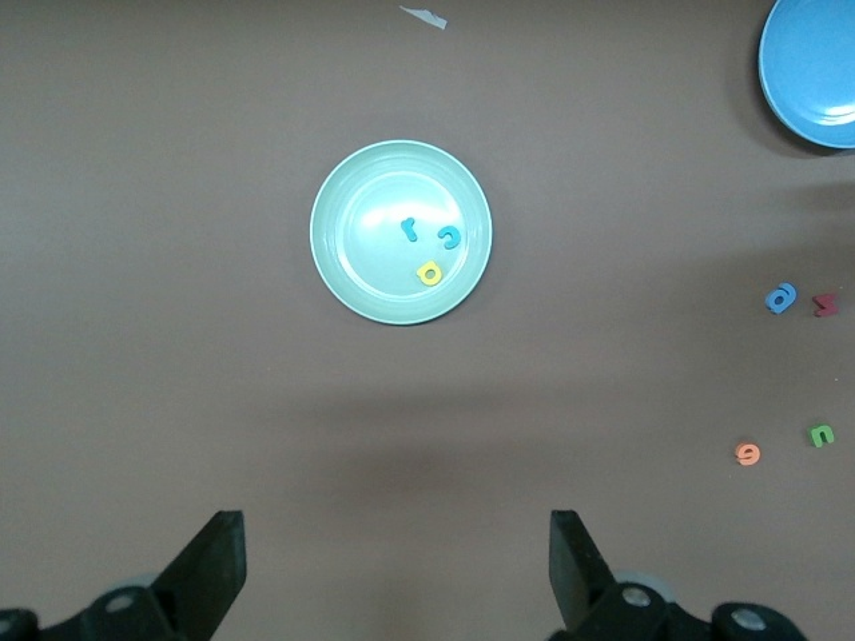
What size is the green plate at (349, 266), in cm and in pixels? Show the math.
True size ≈ 20.0 cm
Edges: (401, 140), (401, 325)
Apparent size = 325 - 140 = 185 px
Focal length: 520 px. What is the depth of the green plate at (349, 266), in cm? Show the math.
Distance from the camera = focal length × true size / apparent size = 520 × 20.0 / 185 = 56.2 cm
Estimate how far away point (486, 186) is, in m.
0.580
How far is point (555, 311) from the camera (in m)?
0.594
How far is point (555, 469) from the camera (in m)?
0.613
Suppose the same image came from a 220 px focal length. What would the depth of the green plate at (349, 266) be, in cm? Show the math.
Distance from the camera = focal length × true size / apparent size = 220 × 20.0 / 185 = 23.8 cm
